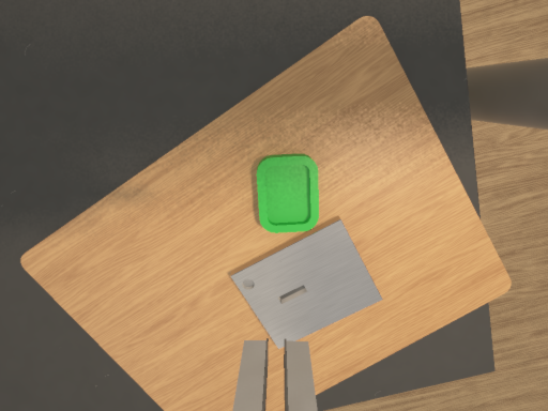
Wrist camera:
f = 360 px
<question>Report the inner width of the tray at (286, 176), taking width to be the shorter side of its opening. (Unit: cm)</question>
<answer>Roughly 4.6 cm.</answer>
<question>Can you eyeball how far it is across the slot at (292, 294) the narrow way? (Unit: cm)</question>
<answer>Roughly 1.0 cm.</answer>
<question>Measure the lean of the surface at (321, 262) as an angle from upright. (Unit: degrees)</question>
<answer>Roughly 90°.</answer>
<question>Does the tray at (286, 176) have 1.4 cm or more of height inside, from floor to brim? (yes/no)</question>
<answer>No.</answer>
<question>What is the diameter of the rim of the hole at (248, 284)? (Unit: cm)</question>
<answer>Roughly 1.4 cm.</answer>
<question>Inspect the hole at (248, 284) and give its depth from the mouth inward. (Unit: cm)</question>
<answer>Roughly 0.6 cm.</answer>
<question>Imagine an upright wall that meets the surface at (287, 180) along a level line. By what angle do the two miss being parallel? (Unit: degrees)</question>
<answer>Roughly 90°.</answer>
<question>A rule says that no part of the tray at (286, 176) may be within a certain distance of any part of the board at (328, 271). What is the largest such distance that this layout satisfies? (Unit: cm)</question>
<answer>Roughly 0.7 cm.</answer>
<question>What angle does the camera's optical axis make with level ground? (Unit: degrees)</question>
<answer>Roughly 73°.</answer>
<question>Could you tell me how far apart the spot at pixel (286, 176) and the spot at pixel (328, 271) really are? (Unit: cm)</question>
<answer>Roughly 12.0 cm.</answer>
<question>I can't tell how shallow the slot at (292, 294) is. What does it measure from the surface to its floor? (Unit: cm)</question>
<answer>Roughly 1.0 cm.</answer>
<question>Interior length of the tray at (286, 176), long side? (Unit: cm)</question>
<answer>Roughly 6.5 cm.</answer>
